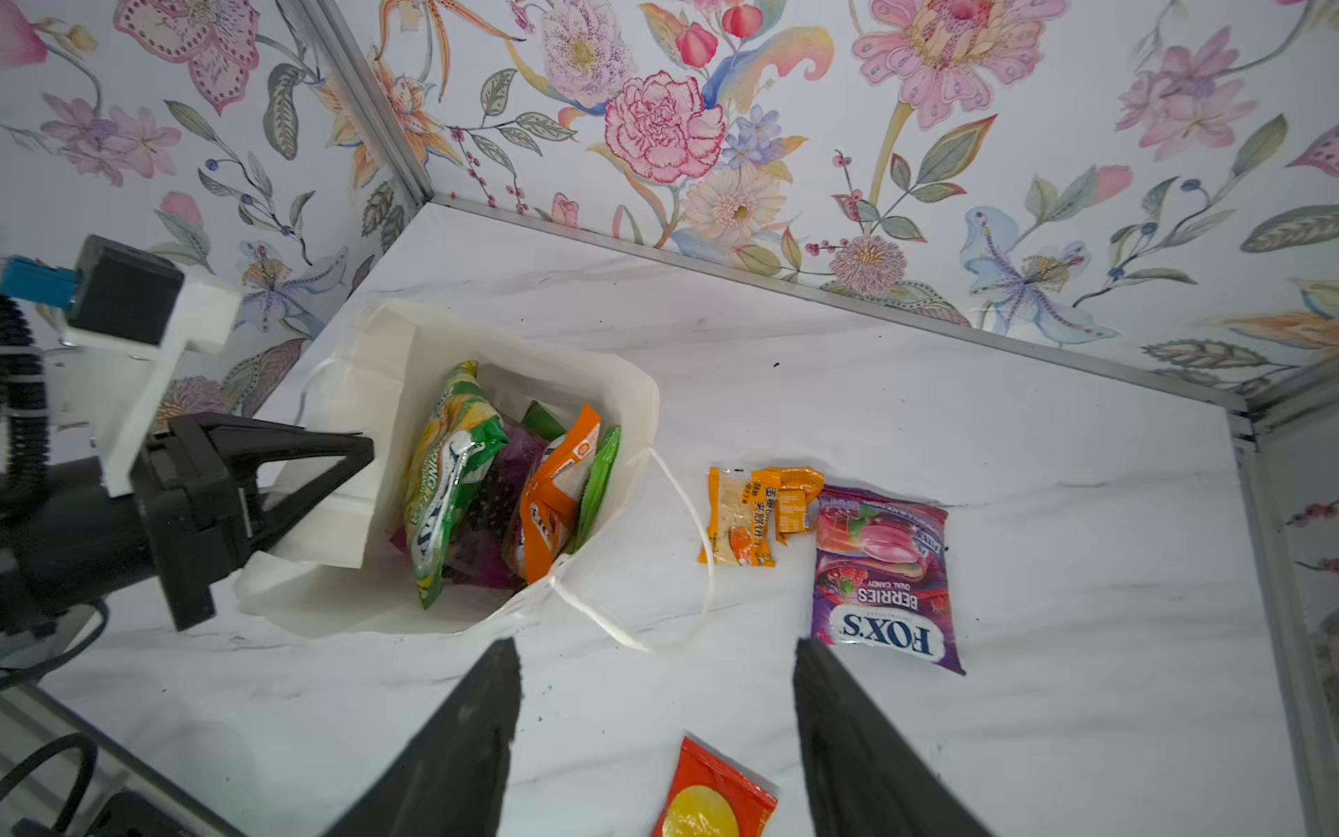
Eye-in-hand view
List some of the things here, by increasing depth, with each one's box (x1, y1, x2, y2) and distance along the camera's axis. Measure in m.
1. green snack bag: [404, 361, 508, 609]; 0.319 m
2. green snack bag: [571, 425, 621, 552]; 0.341 m
3. orange snack bag: [504, 405, 601, 584]; 0.345 m
4. purple snack bag: [811, 485, 965, 674]; 0.437 m
5. orange snack bag: [707, 468, 780, 567]; 0.488 m
6. orange snack bag: [768, 468, 825, 545]; 0.503 m

